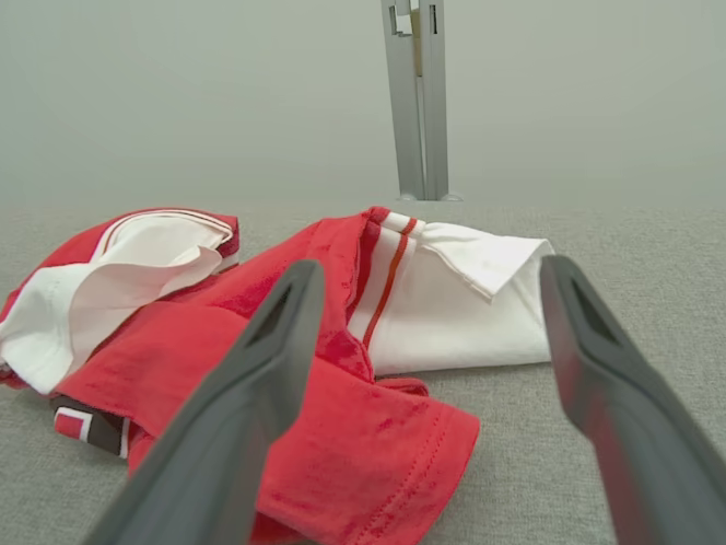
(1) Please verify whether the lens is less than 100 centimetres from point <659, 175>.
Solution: Yes
